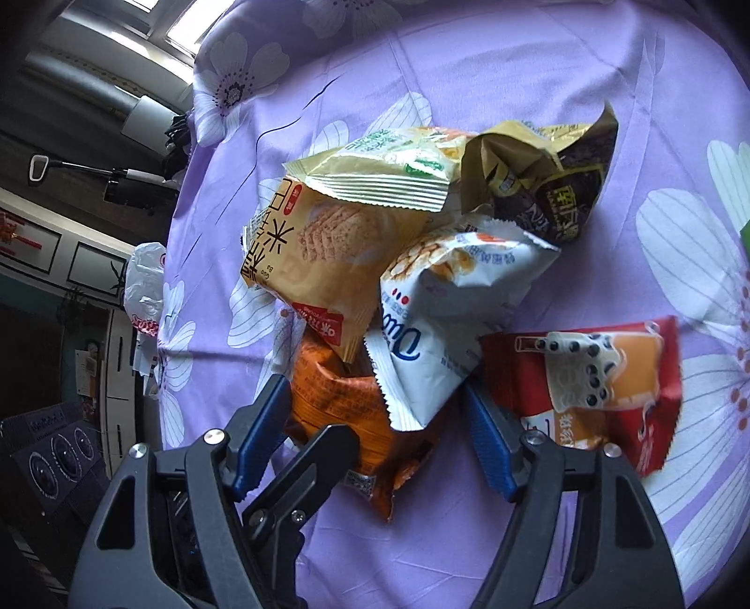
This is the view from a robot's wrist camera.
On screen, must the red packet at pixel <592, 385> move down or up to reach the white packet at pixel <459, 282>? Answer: Up
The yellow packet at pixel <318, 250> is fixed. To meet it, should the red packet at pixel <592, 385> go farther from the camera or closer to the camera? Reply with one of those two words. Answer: Farther
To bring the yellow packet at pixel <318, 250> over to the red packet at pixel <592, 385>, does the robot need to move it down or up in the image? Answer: Down
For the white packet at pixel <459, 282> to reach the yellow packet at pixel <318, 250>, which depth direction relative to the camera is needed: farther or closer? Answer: Farther
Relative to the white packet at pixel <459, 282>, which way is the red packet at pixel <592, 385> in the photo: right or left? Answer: Right
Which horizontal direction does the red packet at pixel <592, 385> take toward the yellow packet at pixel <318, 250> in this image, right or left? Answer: Left
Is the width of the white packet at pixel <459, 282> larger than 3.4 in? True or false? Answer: False
